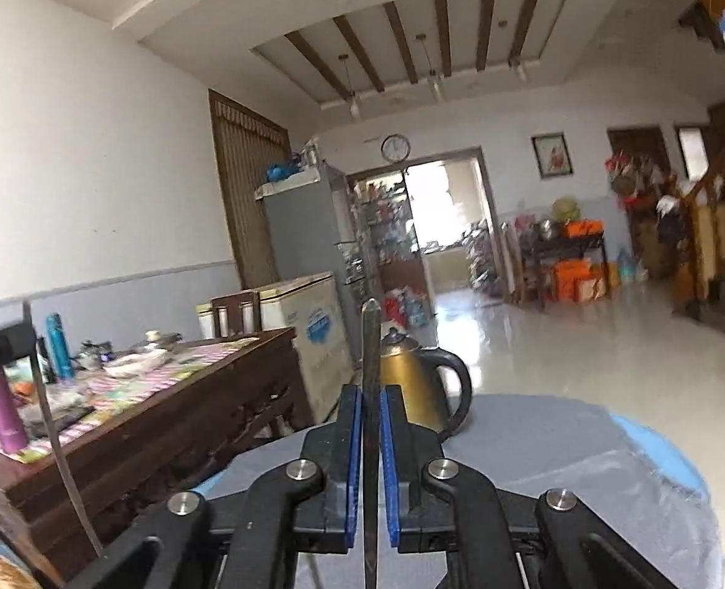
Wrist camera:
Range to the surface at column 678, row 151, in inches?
Depth: 141.7 in.

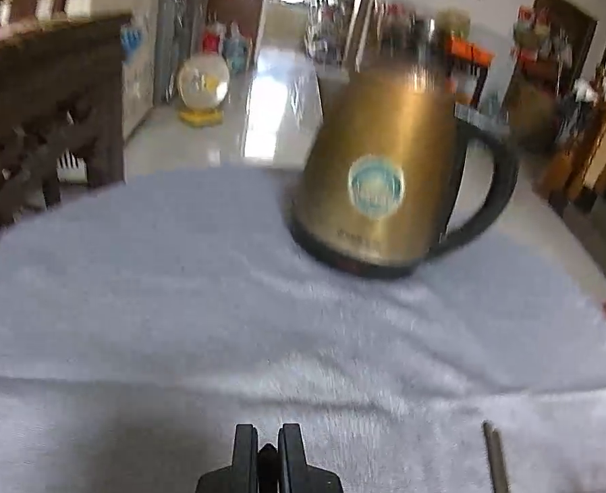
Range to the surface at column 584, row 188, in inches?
Depth: 101.4 in.

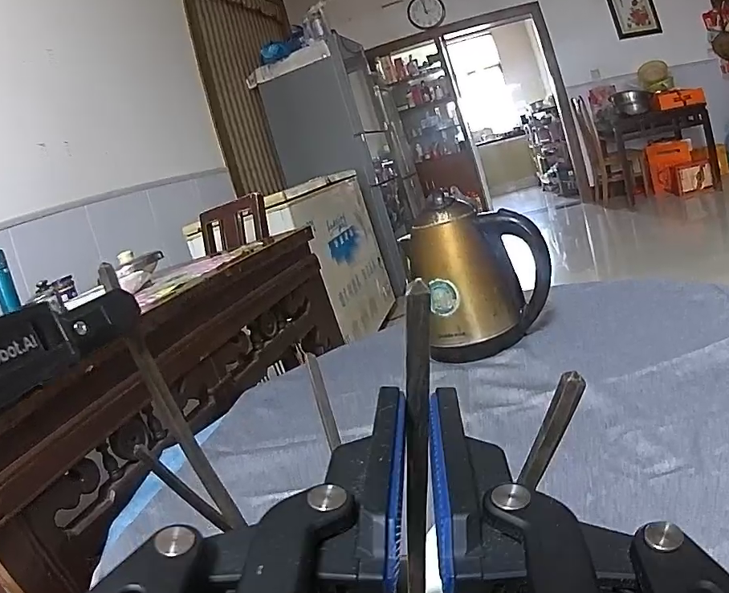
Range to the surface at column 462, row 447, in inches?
Depth: 3.8 in.

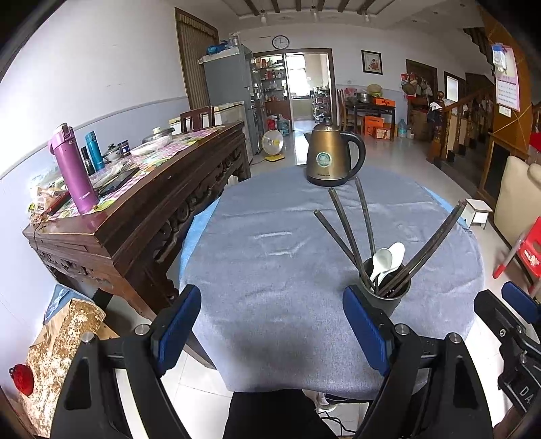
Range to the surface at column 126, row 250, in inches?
Depth: 13.1 in.

